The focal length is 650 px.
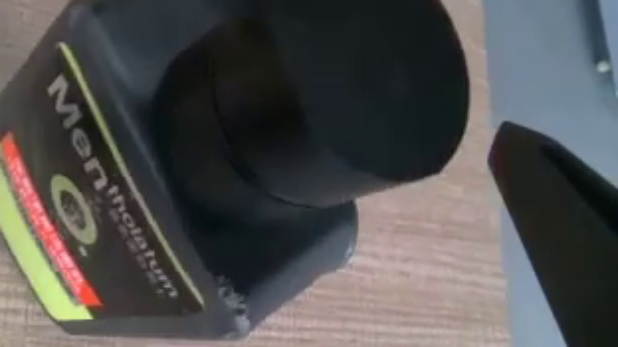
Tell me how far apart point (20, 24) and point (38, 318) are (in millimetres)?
92

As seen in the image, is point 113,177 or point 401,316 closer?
point 113,177

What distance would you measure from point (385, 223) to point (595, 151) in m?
1.572

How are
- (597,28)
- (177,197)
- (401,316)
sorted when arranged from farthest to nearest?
1. (597,28)
2. (401,316)
3. (177,197)

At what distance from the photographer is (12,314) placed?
6.70 inches

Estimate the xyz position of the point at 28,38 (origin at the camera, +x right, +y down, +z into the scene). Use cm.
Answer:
(-8.9, -4.3, 19.3)

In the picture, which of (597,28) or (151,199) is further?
(597,28)

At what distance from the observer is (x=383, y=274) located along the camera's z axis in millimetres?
269

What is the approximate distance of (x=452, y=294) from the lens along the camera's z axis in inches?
11.49

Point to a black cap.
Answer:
(337,78)

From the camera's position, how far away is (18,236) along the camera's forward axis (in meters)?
0.161

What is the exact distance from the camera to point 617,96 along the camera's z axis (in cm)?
182.4

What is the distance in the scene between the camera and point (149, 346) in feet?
0.642

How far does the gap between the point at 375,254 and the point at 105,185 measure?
165 mm

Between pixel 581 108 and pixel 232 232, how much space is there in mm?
1745

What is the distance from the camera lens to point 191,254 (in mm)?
113

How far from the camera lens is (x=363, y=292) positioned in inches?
10.20

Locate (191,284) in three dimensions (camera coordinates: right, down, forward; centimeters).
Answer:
(-2.2, 2.1, 11.8)
